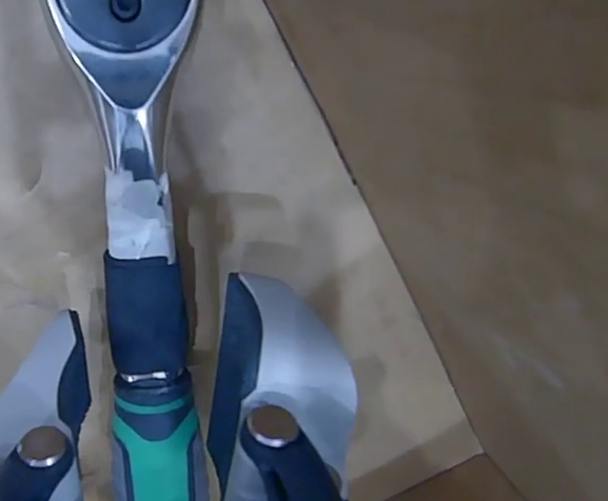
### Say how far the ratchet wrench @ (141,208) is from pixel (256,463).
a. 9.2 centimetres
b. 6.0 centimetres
b

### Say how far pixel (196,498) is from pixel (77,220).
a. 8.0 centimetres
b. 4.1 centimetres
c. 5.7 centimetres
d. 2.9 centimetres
a

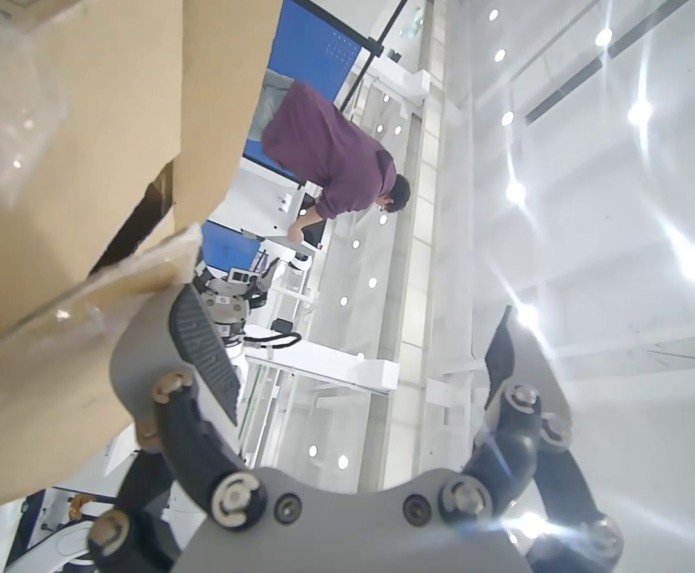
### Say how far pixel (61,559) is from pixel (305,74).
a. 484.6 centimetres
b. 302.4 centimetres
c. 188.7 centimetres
b

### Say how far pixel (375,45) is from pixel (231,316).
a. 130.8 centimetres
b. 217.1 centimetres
b

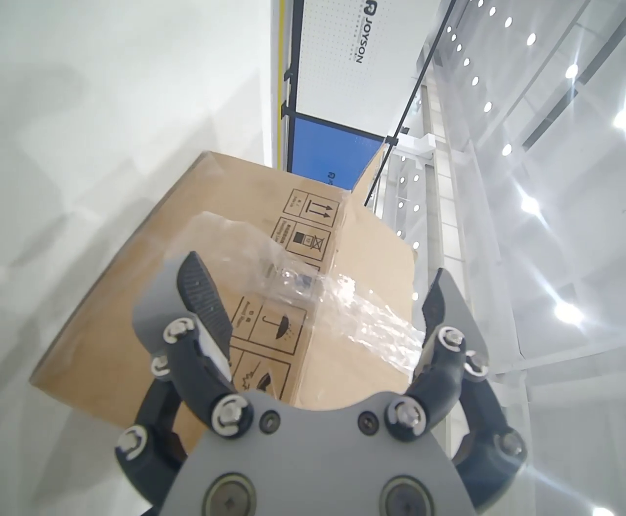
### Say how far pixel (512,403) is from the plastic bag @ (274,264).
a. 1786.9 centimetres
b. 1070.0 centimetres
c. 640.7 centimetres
c

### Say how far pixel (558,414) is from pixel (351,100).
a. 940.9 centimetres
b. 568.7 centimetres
b

